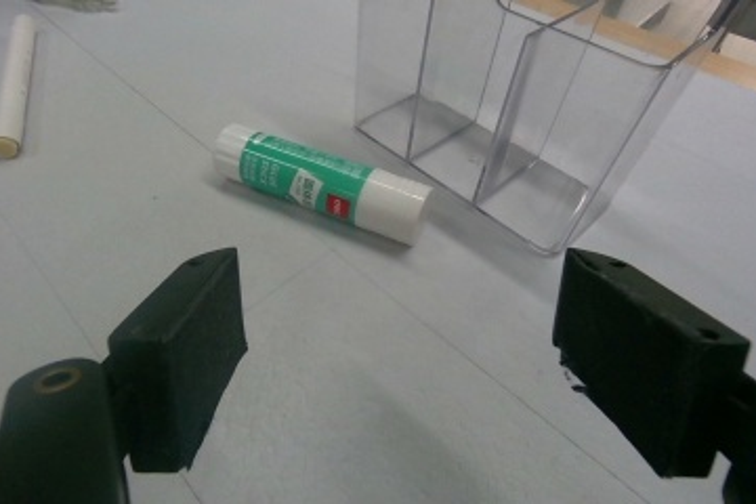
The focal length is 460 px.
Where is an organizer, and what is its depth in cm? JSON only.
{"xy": [517, 91], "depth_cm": 16.7}
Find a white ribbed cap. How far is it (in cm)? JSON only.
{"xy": [236, 133], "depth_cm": 20.1}
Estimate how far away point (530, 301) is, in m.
0.181
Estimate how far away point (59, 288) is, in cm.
17.3
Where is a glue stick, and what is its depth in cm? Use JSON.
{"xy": [351, 192], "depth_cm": 18.5}
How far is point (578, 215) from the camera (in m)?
0.180
